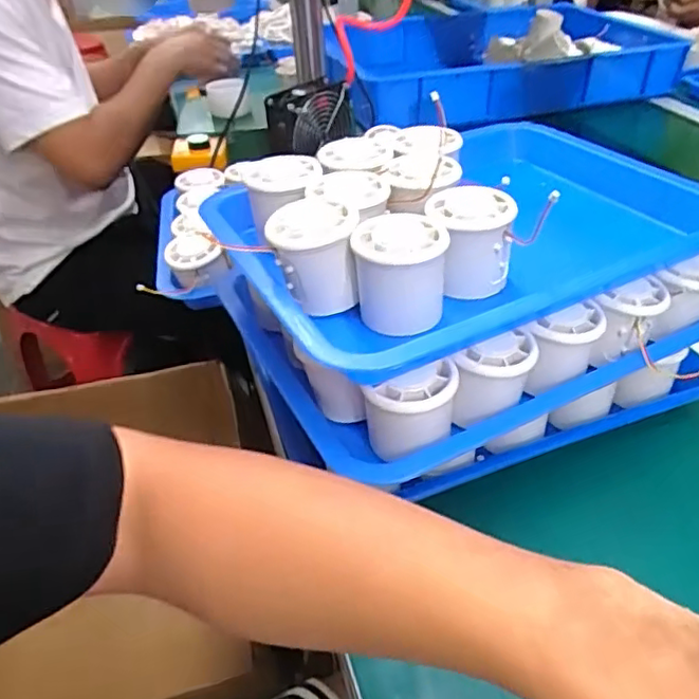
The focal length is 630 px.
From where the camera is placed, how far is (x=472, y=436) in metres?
0.361

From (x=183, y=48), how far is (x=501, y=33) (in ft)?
2.181

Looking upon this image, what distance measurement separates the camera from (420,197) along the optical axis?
418 millimetres

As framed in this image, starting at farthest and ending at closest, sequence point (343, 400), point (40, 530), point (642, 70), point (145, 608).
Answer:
point (642, 70) → point (145, 608) → point (343, 400) → point (40, 530)

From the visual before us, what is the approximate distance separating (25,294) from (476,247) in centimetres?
93.8

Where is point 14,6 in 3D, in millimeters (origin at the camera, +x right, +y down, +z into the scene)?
(-419, -430, 813)

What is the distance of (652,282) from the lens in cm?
42.6

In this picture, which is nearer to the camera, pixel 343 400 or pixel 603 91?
pixel 343 400

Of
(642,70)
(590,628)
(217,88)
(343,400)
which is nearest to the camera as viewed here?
(590,628)

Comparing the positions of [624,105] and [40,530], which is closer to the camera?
[40,530]

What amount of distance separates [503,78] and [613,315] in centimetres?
76.1

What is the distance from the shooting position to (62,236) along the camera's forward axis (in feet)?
3.415

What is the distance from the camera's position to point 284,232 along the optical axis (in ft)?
1.262

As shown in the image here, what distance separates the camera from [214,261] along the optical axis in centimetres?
61.2

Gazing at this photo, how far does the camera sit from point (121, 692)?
80.3 centimetres

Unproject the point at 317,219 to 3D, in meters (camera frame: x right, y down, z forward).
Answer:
(-0.019, -0.080, 0.389)

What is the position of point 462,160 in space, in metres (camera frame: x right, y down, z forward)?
(0.106, -0.177, 0.581)

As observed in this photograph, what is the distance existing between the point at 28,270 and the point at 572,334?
0.943 metres

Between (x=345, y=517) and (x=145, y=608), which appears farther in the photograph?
(x=145, y=608)

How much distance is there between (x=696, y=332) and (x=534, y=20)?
107.8 cm

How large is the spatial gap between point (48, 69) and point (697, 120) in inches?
40.56

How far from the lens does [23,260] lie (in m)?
1.050

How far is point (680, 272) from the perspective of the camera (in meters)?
0.431
